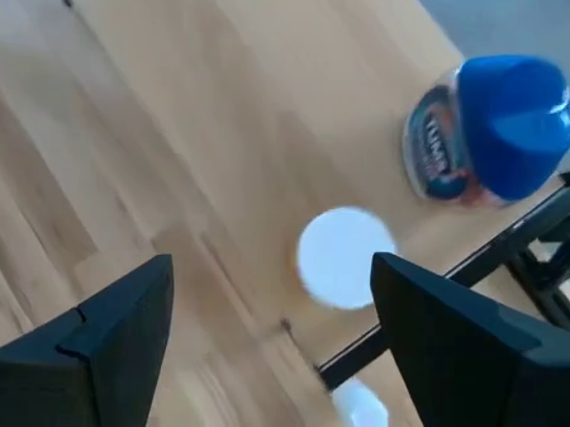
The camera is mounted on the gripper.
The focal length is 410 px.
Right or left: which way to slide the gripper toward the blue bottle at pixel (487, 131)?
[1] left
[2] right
[2]

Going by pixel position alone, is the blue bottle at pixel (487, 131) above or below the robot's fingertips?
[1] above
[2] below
[1]

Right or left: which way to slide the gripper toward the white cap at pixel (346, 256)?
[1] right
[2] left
[1]

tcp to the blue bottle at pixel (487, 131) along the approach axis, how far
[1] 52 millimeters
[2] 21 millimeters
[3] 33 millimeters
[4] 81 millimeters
[4]

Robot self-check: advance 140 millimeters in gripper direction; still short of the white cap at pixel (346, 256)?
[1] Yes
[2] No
[2]

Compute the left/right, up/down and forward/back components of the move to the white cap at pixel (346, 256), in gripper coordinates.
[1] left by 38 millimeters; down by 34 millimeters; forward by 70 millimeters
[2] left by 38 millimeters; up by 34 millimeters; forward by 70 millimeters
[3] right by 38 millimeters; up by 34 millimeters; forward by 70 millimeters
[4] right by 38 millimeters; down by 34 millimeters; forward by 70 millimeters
[4]

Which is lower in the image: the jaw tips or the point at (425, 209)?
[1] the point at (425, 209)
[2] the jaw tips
[2]

